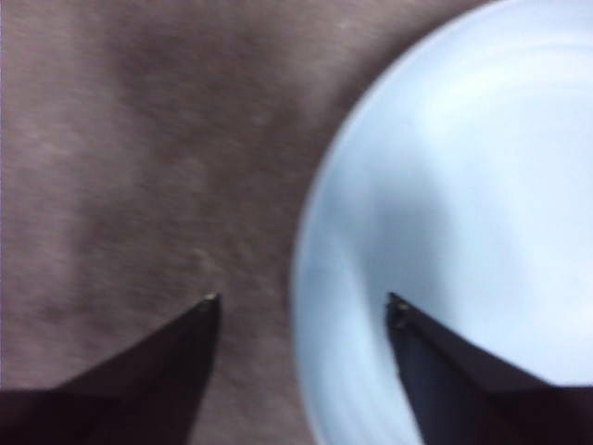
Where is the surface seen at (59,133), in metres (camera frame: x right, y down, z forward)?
(-0.088, -0.033, 0.152)

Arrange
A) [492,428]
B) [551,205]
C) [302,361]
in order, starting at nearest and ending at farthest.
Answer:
[492,428], [302,361], [551,205]

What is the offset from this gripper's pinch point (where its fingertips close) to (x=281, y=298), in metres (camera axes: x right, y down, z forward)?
(-0.008, 0.000, 0.018)

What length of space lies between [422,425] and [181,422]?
0.194 ft

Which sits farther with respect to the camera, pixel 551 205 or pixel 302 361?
pixel 551 205

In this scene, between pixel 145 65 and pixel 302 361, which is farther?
pixel 145 65

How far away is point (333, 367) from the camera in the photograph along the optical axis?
0.475 ft

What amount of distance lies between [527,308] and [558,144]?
6.2 centimetres

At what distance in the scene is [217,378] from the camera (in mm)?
147

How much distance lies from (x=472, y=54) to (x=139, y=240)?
134 millimetres

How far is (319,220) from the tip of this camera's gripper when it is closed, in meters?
0.028

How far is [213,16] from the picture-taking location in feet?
0.525

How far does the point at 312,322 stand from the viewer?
13.6cm

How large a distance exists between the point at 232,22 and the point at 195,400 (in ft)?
0.433

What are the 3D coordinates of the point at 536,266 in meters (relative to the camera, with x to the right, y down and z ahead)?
(0.085, 0.016, 0.154)

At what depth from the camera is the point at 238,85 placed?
6.20 inches

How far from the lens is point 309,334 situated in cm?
13.5

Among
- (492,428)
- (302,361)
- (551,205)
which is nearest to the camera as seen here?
(492,428)

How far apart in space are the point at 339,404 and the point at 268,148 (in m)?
0.093

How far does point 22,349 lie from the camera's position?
0.144m

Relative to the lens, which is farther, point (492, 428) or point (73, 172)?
point (73, 172)

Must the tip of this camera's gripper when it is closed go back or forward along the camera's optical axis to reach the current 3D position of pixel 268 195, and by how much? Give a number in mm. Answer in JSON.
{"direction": "forward", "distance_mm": 21}

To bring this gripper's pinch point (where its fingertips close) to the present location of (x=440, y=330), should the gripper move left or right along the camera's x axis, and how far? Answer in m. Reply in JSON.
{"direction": "right", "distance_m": 0.034}

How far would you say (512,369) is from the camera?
8.6 cm

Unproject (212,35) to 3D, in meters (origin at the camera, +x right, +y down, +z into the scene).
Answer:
(-0.034, -0.071, 0.159)

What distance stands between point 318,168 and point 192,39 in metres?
0.068

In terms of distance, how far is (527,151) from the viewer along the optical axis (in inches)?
6.15
